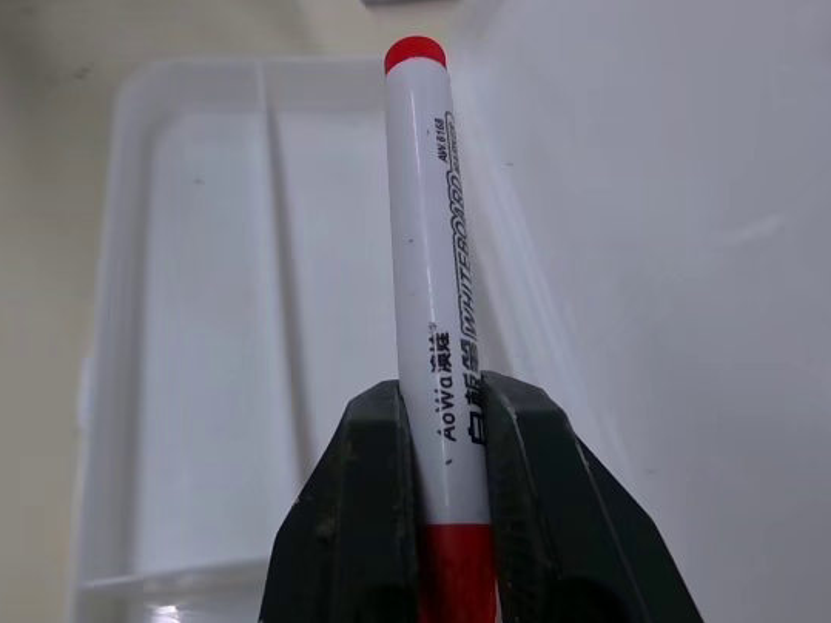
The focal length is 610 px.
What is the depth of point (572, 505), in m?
0.064
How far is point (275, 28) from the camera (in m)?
0.222
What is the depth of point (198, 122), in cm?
18.6
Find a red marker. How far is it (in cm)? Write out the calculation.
Location: (429, 241)
Edges: (399, 373), (478, 367)
Span in the image = √((478 − 399)² + (373 − 367)²) = 79 px
Physical span ≈ 1.2 cm
Depth = focal length × physical span ÷ span in the image = 610 × 1.2 ÷ 79 = 9.3 cm
